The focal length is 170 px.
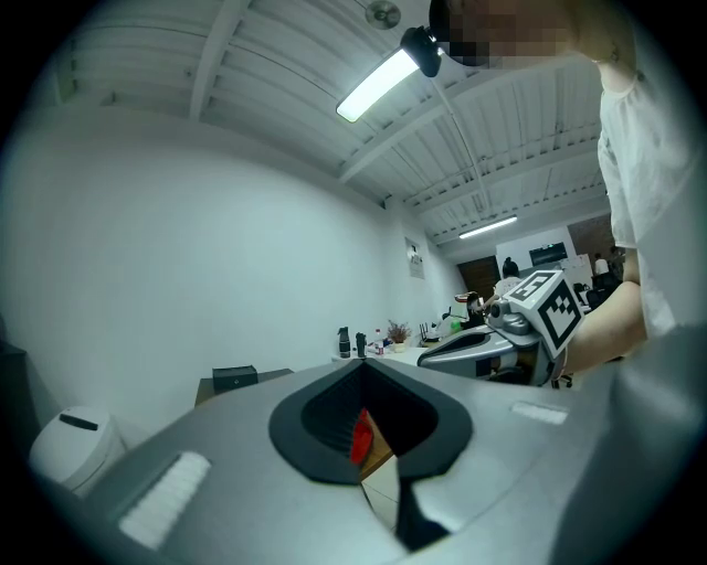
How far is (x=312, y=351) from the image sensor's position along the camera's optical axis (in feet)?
3.94

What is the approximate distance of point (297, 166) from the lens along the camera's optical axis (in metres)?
1.42

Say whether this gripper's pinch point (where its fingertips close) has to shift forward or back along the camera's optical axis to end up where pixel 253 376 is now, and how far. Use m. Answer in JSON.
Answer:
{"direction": "forward", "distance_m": 0.632}

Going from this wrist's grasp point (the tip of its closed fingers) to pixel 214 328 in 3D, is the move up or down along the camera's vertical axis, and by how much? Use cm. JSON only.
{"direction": "down", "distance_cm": 22.8}

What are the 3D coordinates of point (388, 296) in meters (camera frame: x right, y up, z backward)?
(0.391, -0.191, -2.008)

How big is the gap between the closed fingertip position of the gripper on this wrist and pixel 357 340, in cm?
123.0

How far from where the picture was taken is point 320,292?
1365mm

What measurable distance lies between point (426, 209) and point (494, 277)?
3.04 m

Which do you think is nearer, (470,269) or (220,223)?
(220,223)

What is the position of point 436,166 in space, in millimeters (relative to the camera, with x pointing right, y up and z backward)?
(1030, 1473, -1763)

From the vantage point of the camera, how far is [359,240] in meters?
1.84

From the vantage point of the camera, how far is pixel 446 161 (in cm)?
167.7

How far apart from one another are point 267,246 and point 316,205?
0.66 meters

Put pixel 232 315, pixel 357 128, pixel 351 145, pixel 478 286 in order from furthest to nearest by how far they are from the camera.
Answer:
pixel 478 286, pixel 351 145, pixel 357 128, pixel 232 315

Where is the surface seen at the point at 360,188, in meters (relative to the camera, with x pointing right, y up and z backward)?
(0.058, 1.255, -2.079)

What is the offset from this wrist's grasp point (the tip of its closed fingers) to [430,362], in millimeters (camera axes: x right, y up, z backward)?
(76, -40, -59)

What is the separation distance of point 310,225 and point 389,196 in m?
1.53

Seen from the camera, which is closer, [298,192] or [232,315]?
[232,315]

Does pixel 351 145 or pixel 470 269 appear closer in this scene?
pixel 351 145

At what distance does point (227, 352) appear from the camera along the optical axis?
804 mm

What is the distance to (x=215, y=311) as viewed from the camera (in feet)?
2.66

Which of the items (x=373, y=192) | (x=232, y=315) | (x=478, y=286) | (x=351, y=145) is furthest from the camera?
(x=478, y=286)

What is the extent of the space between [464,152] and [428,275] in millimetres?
1773

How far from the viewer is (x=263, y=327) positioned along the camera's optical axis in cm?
99.6

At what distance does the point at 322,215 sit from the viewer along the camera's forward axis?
1.52 m

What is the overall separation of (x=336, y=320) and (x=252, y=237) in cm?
93.5

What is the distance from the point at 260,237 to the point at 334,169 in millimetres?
1325
